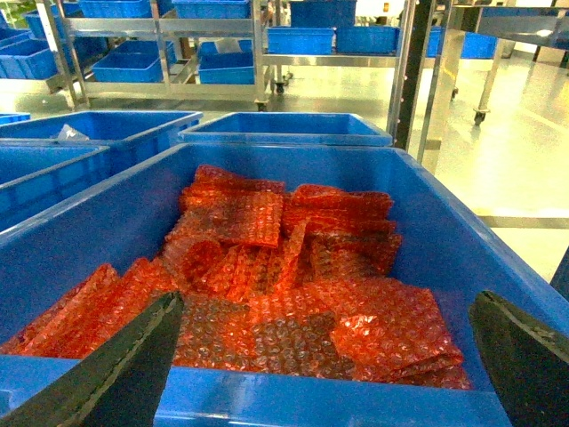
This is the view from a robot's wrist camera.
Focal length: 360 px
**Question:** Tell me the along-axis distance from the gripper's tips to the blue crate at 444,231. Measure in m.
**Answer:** Approx. 0.188 meters.

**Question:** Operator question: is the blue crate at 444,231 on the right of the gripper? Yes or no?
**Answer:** Yes.

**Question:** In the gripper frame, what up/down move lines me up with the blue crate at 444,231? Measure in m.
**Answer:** Down: 0.092 meters.

